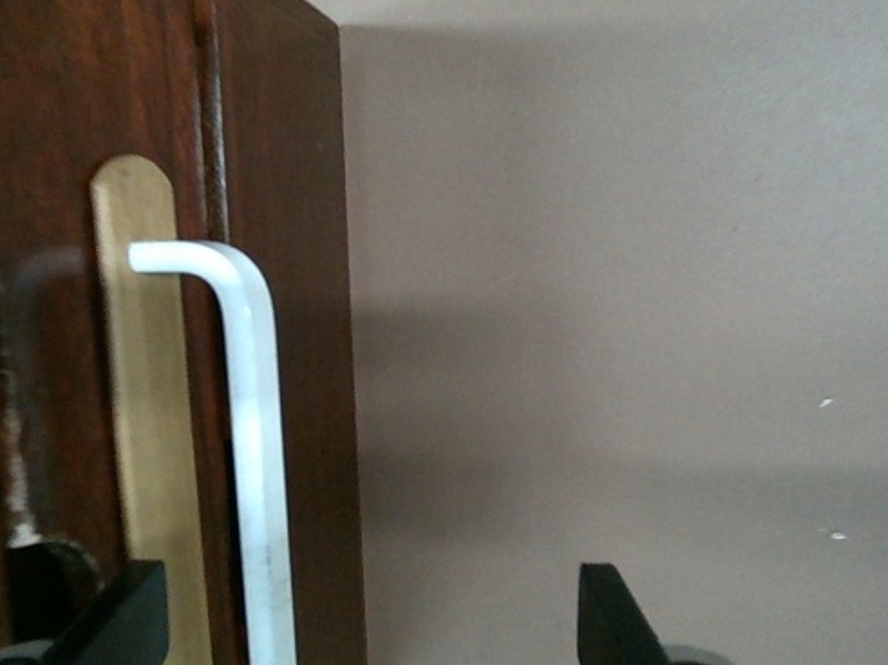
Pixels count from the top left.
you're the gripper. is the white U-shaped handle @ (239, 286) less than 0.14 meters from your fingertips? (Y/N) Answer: Y
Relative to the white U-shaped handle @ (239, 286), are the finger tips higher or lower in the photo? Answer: lower
